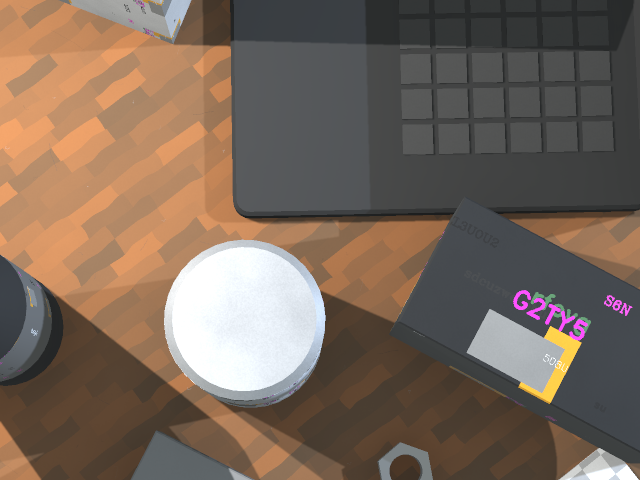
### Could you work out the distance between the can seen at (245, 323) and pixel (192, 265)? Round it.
4 centimetres

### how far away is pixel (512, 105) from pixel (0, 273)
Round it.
30 centimetres

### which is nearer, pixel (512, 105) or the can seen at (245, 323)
the can seen at (245, 323)

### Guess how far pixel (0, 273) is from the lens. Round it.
70 centimetres

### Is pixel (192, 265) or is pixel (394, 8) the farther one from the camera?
pixel (394, 8)

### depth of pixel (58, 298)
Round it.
84 centimetres

